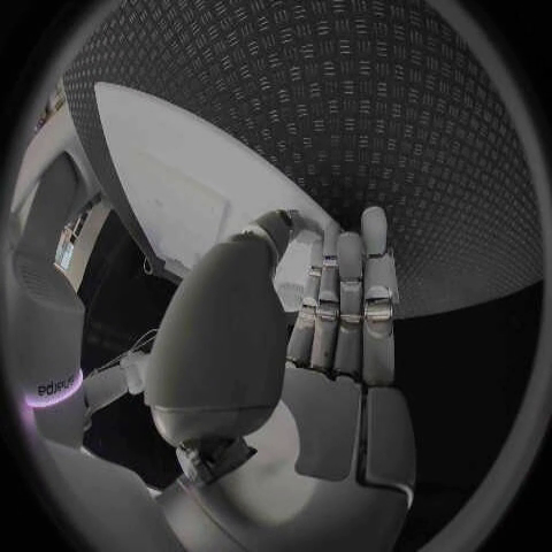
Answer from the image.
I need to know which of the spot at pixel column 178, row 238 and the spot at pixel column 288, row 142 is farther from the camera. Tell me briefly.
The spot at pixel column 178, row 238, I'd say.
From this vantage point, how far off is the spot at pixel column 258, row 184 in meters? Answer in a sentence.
I'd estimate 0.113 meters.
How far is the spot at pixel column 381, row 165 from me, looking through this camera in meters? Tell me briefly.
0.075 meters, roughly.
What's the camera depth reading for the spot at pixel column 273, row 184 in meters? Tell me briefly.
Depth: 0.111 meters.
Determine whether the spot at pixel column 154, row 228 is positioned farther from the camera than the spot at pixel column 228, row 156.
yes
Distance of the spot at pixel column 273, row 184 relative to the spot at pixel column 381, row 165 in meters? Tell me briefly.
Straight line: 0.078 meters.
